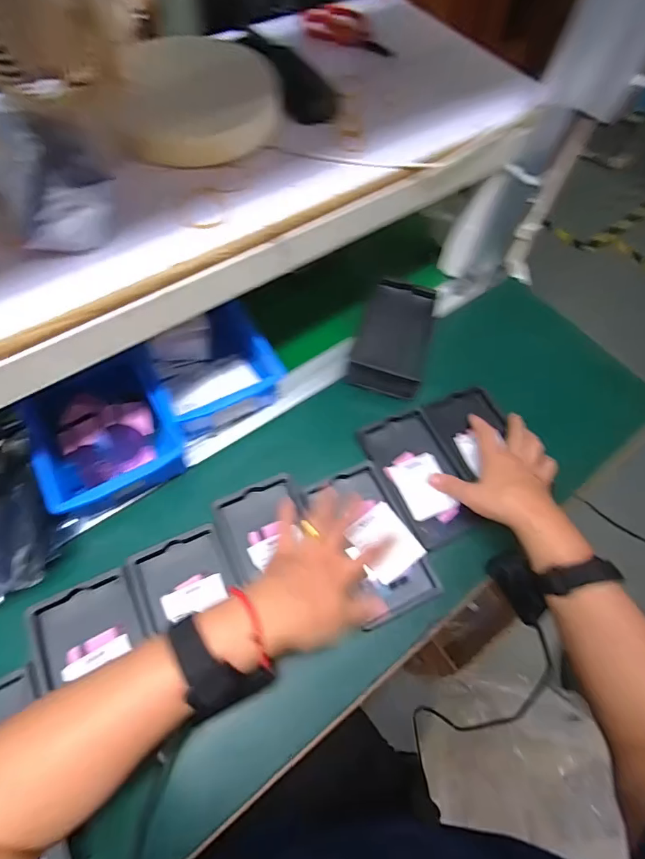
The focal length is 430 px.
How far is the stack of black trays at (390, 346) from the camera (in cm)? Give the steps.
Endpoints: (410, 283), (380, 393)
Real span ~ 15.3 cm
Apparent span = sqrt((410 - 380)**2 + (393 - 283)**2) = 114 px
Distance from the camera = focal length * real span / apparent span = 430 * 15.3 / 114 = 57.7 cm
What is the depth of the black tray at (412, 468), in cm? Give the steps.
Endpoints: (386, 419), (459, 534)
Real span ~ 16.0 cm
Apparent span = sqrt((459 - 386)**2 + (534 - 419)**2) = 136 px
Distance from the camera = focal length * real span / apparent span = 430 * 16.0 / 136 = 50.6 cm
